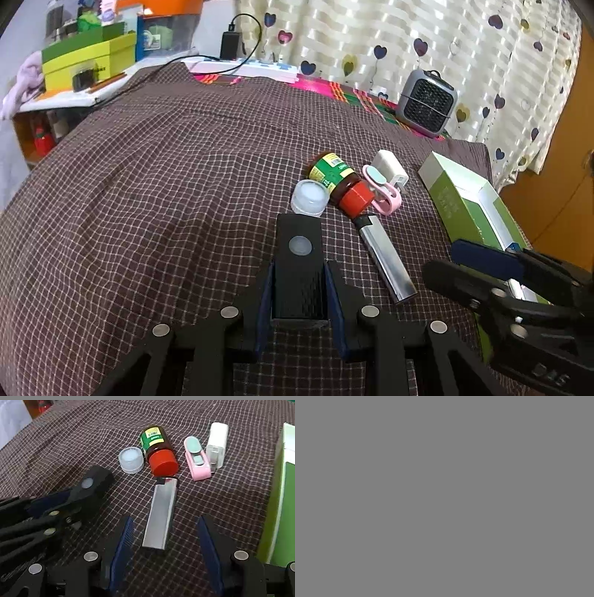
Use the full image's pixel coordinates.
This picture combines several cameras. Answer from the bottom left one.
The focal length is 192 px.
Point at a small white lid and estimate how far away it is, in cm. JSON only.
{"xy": [131, 460], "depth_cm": 20.2}
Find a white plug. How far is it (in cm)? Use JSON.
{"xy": [217, 444], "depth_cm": 18.3}
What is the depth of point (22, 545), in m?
0.08
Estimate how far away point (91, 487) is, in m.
0.17
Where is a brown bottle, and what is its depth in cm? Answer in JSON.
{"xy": [157, 449], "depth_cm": 19.4}
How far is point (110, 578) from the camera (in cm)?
6.3
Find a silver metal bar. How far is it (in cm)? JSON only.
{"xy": [159, 515], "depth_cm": 16.6}
